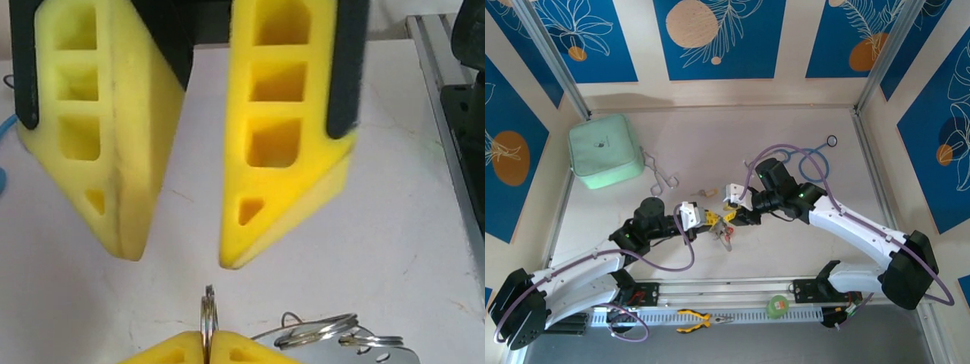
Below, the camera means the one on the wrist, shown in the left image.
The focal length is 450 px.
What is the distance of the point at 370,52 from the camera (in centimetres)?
58.6

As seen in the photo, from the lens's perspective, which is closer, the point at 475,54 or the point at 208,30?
the point at 208,30

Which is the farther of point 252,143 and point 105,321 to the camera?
point 105,321

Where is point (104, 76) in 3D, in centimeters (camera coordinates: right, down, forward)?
(-3.0, -2.3, 9.5)

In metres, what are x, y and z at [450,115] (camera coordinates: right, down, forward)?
(0.197, -0.063, 0.450)

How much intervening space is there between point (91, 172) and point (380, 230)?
293 millimetres

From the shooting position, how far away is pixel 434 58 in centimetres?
55.6

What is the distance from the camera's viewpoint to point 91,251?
0.364 metres

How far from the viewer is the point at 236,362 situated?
7.7cm

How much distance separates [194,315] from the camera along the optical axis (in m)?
0.308

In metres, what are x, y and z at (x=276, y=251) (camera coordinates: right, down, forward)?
(0.025, 0.053, 0.347)

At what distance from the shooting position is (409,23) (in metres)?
0.640

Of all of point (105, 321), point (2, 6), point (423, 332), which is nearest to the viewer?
point (423, 332)

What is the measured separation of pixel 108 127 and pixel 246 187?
33 millimetres

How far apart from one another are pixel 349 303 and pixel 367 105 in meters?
0.253

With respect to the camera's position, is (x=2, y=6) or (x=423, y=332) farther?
(x=2, y=6)

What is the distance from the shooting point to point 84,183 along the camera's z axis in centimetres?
9.8

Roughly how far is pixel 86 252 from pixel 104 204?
0.286m

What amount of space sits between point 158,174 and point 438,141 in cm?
37.0

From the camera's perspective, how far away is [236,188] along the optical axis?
0.091 meters

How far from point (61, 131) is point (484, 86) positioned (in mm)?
360

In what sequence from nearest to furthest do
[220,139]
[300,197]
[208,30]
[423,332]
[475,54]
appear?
[300,197], [208,30], [423,332], [475,54], [220,139]

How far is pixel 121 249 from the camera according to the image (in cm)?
10.0
